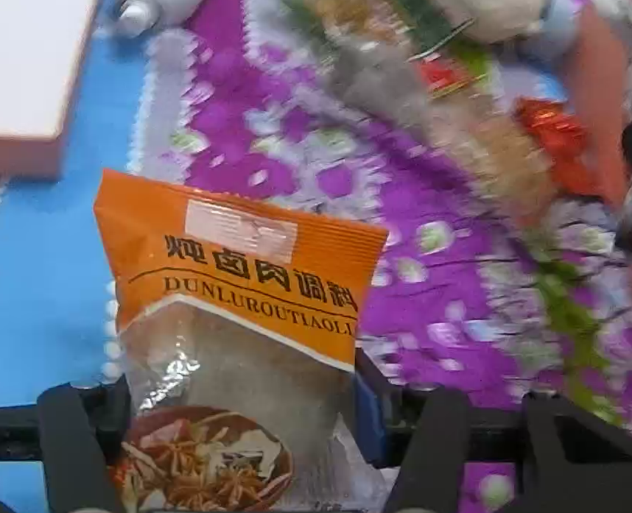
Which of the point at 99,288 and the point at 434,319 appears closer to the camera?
the point at 99,288

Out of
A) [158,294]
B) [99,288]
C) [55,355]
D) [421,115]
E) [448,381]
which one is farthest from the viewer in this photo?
[421,115]

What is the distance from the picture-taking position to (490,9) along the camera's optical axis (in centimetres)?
37.6

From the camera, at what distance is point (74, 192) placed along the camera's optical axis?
249 mm

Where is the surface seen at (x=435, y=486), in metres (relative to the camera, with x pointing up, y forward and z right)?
(-0.032, 0.072, 0.017)

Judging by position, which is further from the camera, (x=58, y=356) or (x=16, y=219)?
(x=16, y=219)

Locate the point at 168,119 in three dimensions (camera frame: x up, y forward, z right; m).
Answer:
(0.078, 0.298, -0.083)

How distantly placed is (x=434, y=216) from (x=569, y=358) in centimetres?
11.5

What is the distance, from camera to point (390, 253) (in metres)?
0.30

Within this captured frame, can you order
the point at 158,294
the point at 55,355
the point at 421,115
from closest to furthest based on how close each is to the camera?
the point at 158,294 < the point at 55,355 < the point at 421,115

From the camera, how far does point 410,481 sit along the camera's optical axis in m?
0.07

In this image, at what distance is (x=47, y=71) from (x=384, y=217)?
0.21 meters

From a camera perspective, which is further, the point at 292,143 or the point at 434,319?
the point at 292,143

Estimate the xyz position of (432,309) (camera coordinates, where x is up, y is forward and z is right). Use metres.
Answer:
(-0.028, 0.285, 0.061)

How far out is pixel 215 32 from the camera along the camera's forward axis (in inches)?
13.54

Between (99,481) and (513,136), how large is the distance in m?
0.38

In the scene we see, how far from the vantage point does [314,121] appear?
1.018ft

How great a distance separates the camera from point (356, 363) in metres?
0.14

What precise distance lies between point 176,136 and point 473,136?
0.20 metres

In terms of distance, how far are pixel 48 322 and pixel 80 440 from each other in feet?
0.50

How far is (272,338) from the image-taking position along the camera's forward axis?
13.2 centimetres

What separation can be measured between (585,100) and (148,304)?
0.42m

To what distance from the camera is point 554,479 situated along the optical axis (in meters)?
0.07
